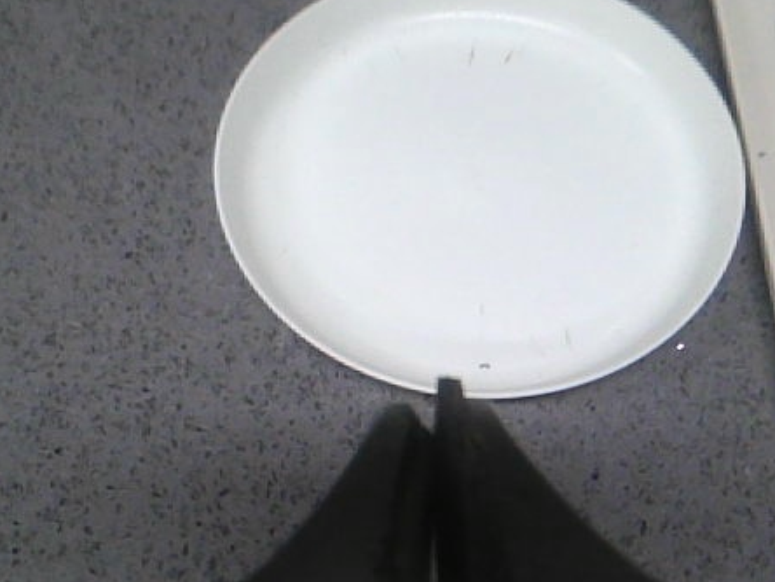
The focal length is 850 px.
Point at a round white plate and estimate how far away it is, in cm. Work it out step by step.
Pixel: (482, 170)
Opposite edges: (217, 150), (741, 208)
Size in pixels = √((741 − 217)² + (208 − 150)²) = 527 px
True size ≈ 18.2 cm
Distance = focal length × true size / size in pixels = 850 × 18.2 / 527 = 29.4 cm
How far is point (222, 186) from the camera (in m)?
0.29
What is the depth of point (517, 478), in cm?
9.3
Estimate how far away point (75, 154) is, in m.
0.32
